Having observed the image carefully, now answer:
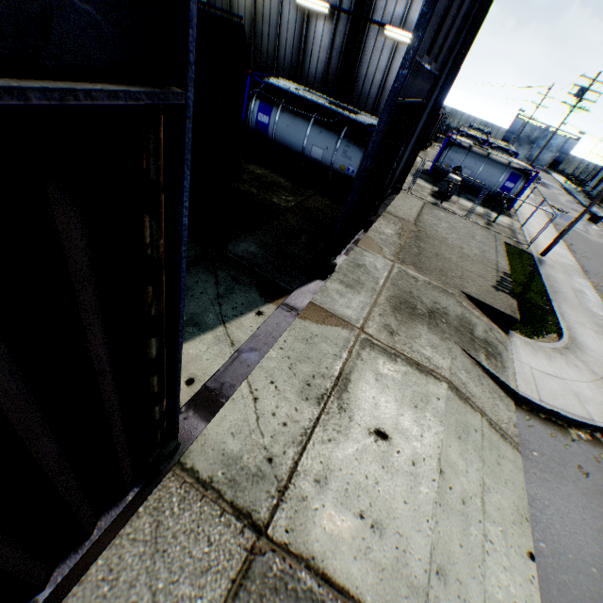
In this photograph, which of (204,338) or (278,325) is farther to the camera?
(278,325)

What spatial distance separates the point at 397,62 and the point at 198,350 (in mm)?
14946

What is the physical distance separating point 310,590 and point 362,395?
9.97ft

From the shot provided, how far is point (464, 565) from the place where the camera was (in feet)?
14.6

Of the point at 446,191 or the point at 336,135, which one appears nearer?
the point at 336,135

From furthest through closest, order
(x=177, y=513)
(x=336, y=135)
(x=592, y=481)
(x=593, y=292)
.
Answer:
(x=593, y=292) → (x=336, y=135) → (x=592, y=481) → (x=177, y=513)

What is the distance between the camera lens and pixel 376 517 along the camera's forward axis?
4414 mm

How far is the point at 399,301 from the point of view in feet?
28.9

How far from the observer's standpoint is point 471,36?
1156cm

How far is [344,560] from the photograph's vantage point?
3.94 m

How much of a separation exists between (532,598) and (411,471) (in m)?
2.62

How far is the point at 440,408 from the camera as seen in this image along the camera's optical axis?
6.27 metres

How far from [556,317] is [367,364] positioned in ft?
33.7

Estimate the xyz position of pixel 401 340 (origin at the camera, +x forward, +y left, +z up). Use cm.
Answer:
(752, -250, -98)

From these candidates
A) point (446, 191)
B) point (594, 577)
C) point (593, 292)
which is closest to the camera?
point (594, 577)

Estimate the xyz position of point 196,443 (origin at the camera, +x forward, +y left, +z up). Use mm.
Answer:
(4465, 1556, -2100)

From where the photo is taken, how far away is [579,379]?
9367 mm

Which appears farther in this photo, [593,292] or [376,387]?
[593,292]

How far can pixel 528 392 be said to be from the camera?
821cm

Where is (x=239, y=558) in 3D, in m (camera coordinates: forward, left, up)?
(3.66, 0.75, -3.12)

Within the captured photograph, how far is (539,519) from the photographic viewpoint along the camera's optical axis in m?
5.85

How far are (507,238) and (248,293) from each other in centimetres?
1761

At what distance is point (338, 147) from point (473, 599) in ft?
45.8
